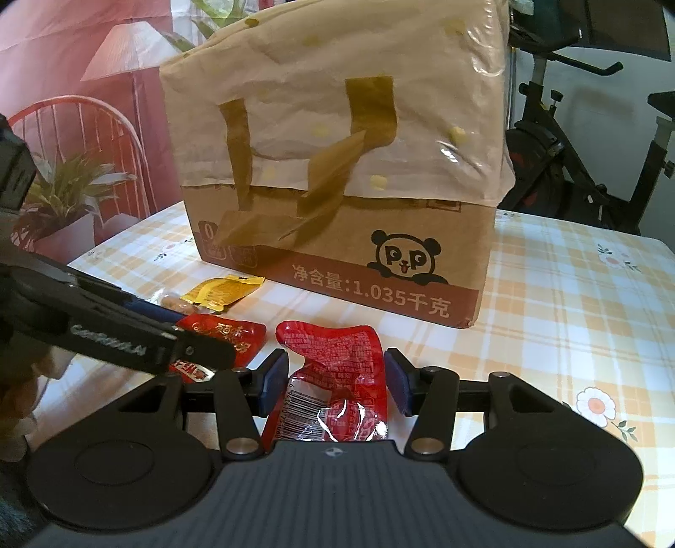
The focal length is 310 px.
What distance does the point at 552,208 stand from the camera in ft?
3.317

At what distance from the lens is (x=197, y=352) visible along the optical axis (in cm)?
14.5

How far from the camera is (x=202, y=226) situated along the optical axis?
0.976ft

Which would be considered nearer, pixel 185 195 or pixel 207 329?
pixel 207 329

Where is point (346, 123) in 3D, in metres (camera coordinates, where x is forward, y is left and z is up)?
(0.168, -0.005, 0.093)

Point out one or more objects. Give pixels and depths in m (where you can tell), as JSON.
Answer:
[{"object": "exercise bike", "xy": [569, 147], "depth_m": 0.839}, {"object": "potted plant", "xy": [68, 185]}]

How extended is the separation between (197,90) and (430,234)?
0.701 ft

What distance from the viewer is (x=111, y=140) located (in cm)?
44.6

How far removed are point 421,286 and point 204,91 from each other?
22.4 cm

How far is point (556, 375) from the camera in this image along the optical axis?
0.154m

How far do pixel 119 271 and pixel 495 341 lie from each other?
0.420 m

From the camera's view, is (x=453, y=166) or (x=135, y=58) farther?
(x=135, y=58)

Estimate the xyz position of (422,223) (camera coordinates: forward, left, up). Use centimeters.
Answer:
(18.0, -5.1, 3.5)

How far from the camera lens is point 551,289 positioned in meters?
0.227

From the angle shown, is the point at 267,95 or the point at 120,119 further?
the point at 120,119

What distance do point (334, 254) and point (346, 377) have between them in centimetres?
11.2

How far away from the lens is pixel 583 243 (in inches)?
11.68

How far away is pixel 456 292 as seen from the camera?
0.192 metres
